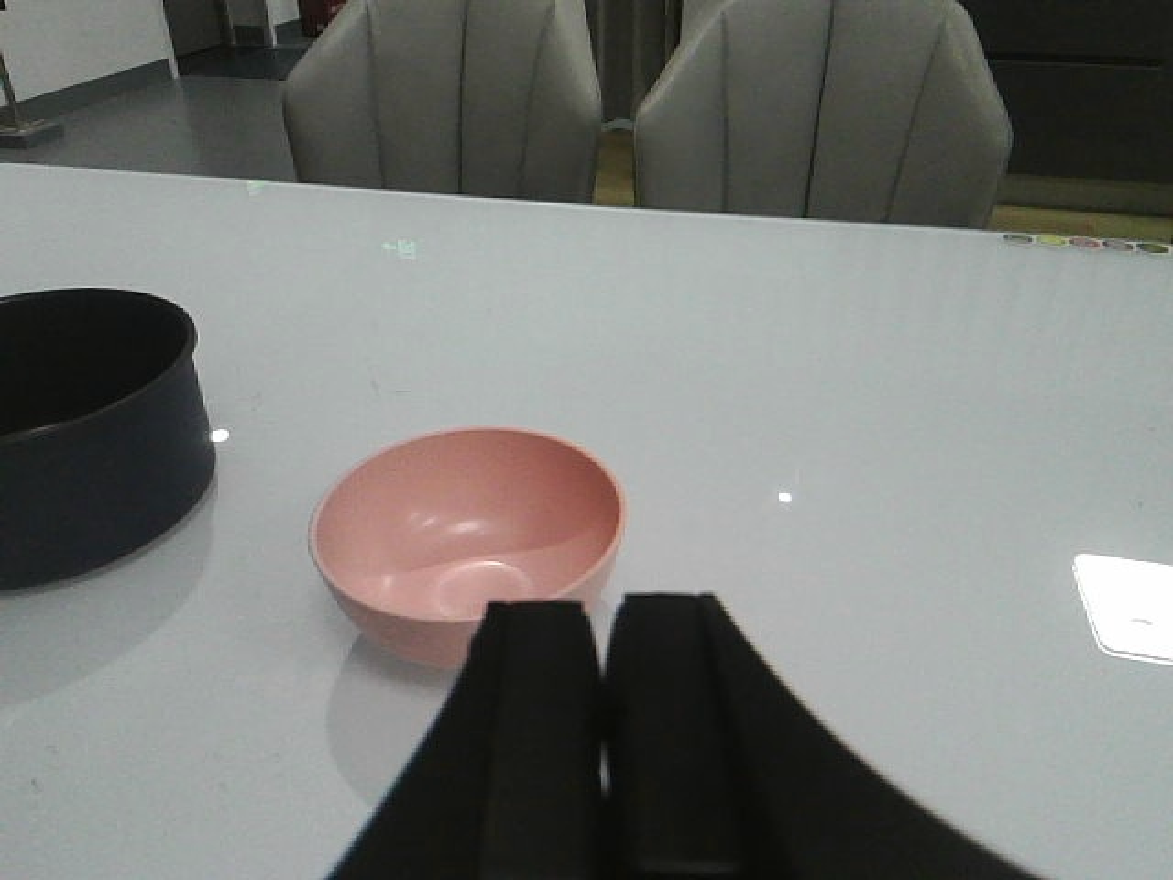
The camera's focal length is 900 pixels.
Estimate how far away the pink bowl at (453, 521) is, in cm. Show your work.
Actual size ≈ 13.3 cm
Edges: (335, 596), (606, 471)
Size in the image = sqrt((606 - 335)^2 + (596 - 471)^2) = 298 px
Distance from the camera = focal length * actual size / size in the image = 900 * 13.3 / 298 = 40.2 cm
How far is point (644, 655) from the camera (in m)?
0.106
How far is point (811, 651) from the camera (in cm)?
39.5
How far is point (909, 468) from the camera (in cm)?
51.5
